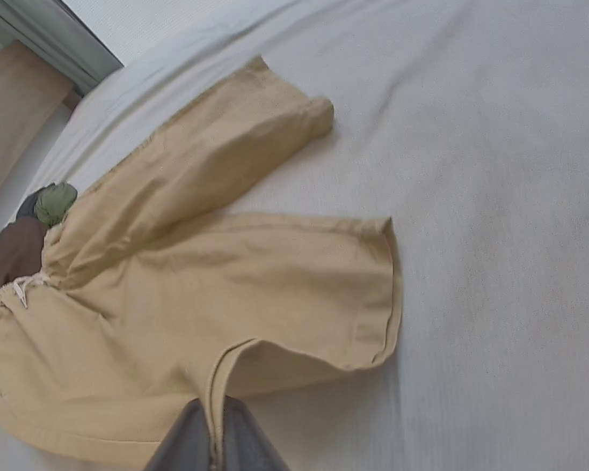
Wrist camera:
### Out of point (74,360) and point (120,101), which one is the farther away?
point (120,101)

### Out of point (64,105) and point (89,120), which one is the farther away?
point (64,105)

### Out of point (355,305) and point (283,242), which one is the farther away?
point (283,242)

